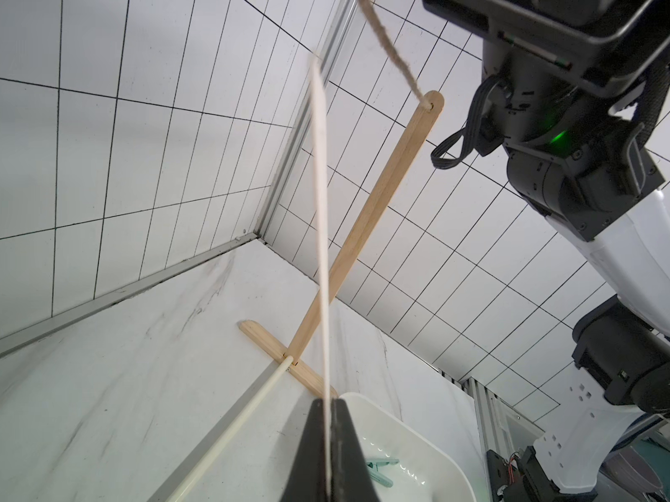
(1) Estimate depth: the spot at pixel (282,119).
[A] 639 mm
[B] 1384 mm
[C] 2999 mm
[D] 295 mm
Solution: [A] 639 mm
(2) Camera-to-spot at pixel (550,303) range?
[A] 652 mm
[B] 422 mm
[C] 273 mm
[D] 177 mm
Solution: [A] 652 mm
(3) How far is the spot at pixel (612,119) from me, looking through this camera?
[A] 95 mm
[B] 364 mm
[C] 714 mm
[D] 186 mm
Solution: [D] 186 mm
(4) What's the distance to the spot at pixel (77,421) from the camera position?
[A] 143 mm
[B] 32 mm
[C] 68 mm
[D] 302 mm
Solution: [D] 302 mm
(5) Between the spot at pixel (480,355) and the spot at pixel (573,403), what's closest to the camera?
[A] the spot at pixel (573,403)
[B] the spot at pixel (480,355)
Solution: [A] the spot at pixel (573,403)
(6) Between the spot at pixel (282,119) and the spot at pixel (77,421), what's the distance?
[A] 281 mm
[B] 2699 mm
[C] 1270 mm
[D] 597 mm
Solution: [D] 597 mm
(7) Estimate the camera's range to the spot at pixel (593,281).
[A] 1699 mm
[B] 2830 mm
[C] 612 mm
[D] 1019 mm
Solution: [C] 612 mm
